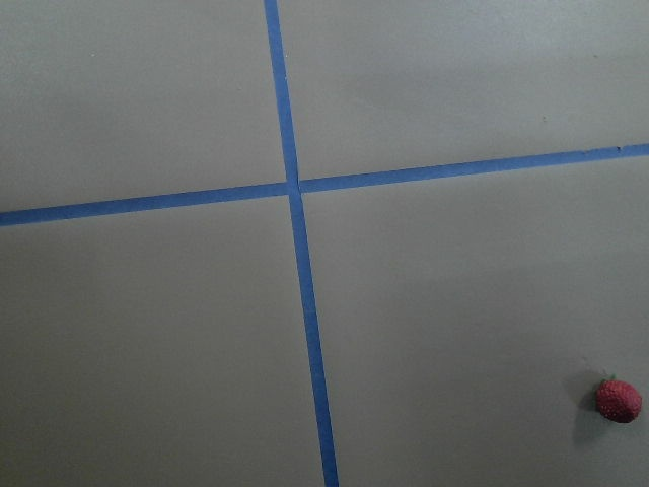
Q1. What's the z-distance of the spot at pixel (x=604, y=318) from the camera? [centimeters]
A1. 37 cm or so.

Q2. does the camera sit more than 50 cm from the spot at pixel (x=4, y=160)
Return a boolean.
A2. false

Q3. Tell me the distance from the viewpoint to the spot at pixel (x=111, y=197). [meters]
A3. I'd say 0.34 m.

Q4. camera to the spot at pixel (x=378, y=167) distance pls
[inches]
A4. About 14 in from the camera.

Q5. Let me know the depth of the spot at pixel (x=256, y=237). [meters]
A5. 0.34 m or so.

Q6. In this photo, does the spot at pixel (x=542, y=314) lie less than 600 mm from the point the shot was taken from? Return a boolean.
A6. true

